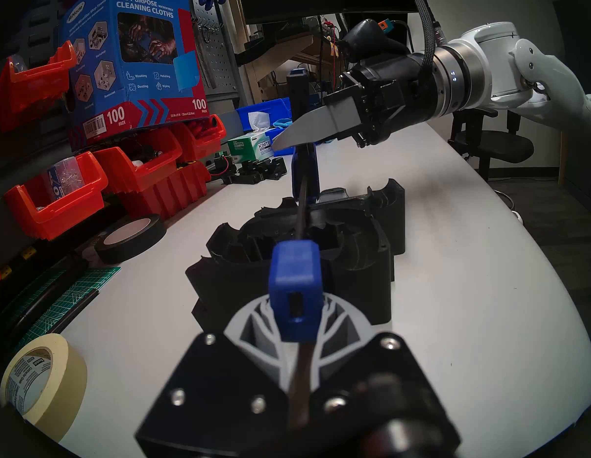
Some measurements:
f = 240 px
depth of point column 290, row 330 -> 0.109 metres.
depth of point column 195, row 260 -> 0.274 metres.
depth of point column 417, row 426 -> 0.044 metres.
